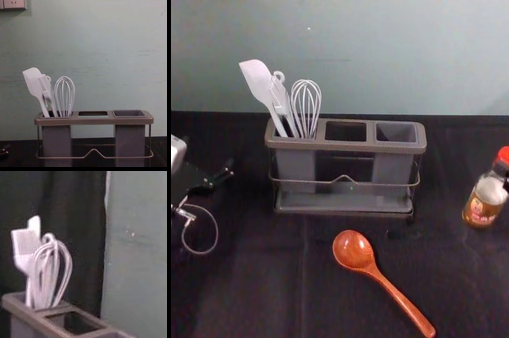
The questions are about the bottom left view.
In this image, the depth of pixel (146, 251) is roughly 98.9 cm.
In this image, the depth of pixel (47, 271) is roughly 43.5 cm.
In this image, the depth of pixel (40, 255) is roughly 42.3 cm.
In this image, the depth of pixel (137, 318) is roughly 103.6 cm.
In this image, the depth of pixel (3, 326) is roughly 73.3 cm.
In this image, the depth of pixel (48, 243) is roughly 41.7 cm.
